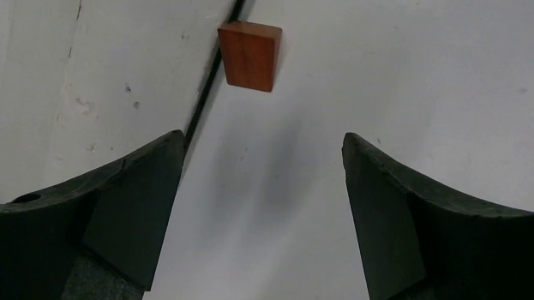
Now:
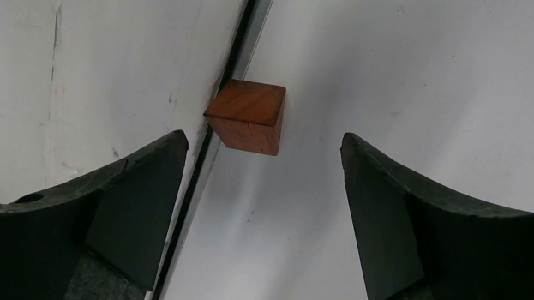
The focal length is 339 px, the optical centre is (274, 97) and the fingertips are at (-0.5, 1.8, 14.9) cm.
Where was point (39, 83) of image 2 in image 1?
[64, 23]
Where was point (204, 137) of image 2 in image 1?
[209, 74]
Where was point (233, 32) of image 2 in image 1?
out of view
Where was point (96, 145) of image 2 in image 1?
[111, 80]
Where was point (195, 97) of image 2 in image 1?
[204, 34]
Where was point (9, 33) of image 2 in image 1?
out of view
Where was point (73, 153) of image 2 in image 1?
[88, 88]
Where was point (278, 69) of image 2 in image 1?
[276, 12]
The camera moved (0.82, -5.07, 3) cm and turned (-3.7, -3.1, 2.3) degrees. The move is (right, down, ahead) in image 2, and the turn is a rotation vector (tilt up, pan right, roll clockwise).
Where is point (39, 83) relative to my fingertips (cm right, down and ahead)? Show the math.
In image 1: (64, 23)
Lens distortion: small
Corrected for the turn = (64, 23) rotated by (3.7, 3.1, -2.3) degrees = (82, 10)
Parallax in y = 10 − 83 = -73 px
Pixels from centre = 10 − 97 = -87 px
Depth = (focal length × move down − pixels from centre × move ahead) / parallax = (339 × (-5.07) − (-87) × 3) / (-73) = (-1718.73 − (-261)) / (-73) = -1457.73 / (-73) = 20.0 cm
Right of the camera ≈ -14.1 cm
Down from the camera ≈ -0.8 cm
From the fingertips = (right, down, depth) − fingertips = (-14.1, -0.8, 20.0) − (-0.5, 1.8, 14.9) = (-13.6, -2.6, 5.1) cm
Would the fingertips close on that exact spot? no
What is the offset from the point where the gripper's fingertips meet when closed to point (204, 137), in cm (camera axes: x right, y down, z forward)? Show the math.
In image 1: (209, 74)
Lens distortion: small
Corrected for the turn = (209, 74) rotated by (3.7, 3.1, -2.3) degrees = (226, 54)
Parallax in y = 54 − 137 = -83 px
Pixels from centre = 54 − 97 = -43 px
Depth = (focal length × move down − pixels from centre × move ahead) / parallax = (339 × (-5.07) − (-43) × 3) / (-83) = (-1718.73 − (-129)) / (-83) = -1589.73 / (-83) = 19.2 cm
Right of the camera = (x − centre x) × depth / focal length = (204 − 274) × 19.2 / 339 = -4.0 cm
Down from the camera = (y − centre y) × depth / focal length = (137 − 97) × 19.2 / 339 = 2.3 cm
From the fingertips = (right, down, depth) − fingertips = (-4.0, 2.3, 19.2) − (-0.5, 1.8, 14.9) = (-3.5, 0.5, 4.3) cm
Would the fingertips close on that exact spot? no
